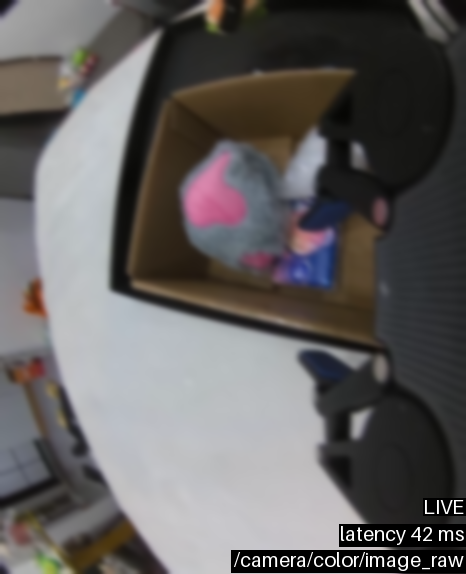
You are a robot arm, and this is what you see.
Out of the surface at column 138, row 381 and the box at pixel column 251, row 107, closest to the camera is the box at pixel column 251, row 107.
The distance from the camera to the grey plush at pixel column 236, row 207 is 6.0 inches.
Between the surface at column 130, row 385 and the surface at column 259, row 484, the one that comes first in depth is the surface at column 259, row 484.
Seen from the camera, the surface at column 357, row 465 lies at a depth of 2.3 inches.
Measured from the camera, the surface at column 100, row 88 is 13.2 inches away.
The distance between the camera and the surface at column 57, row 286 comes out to 16.8 inches.
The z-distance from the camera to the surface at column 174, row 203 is 7.4 inches.
